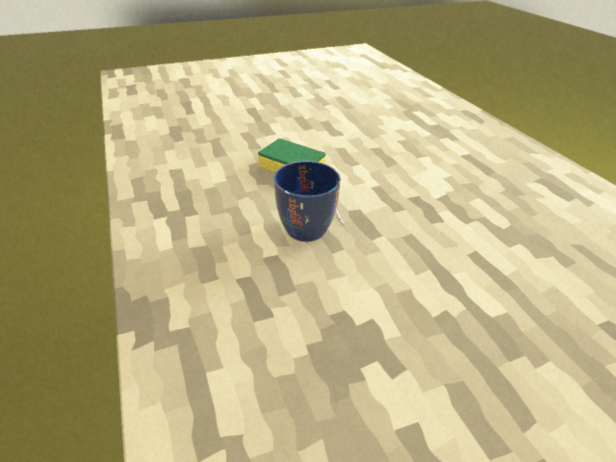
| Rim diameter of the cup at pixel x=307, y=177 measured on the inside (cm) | 7 |
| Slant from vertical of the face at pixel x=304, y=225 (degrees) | 10 |
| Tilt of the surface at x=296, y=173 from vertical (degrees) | 2 |
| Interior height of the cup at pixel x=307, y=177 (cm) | 7 |
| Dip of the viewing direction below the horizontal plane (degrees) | 40 |
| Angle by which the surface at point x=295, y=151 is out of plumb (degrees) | 90 |
